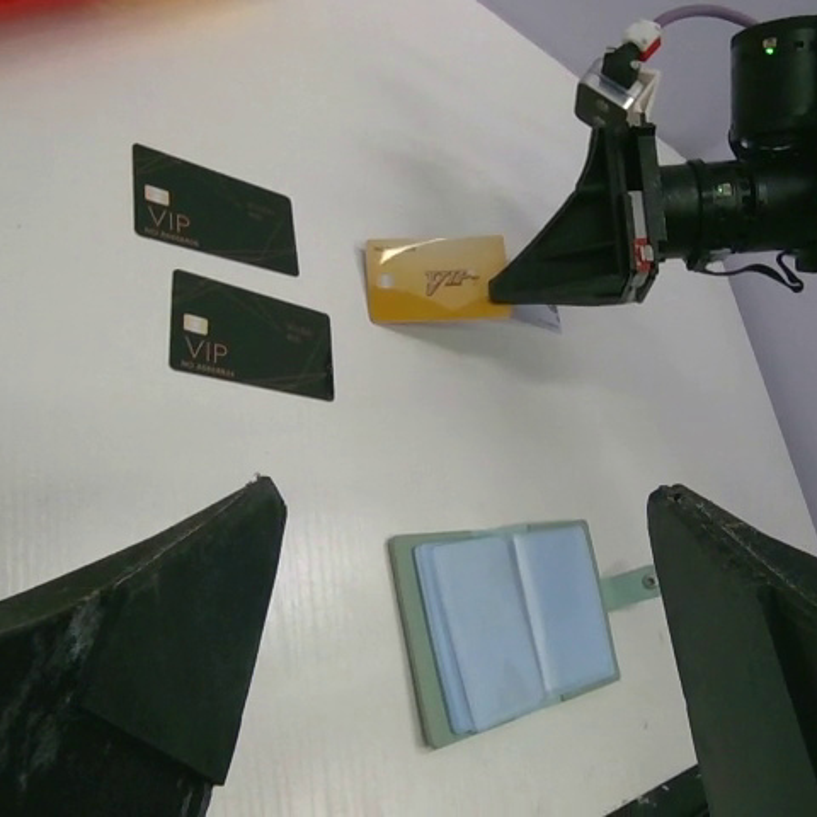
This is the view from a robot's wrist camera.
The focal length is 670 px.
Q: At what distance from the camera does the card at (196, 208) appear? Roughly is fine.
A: Roughly 13 inches.
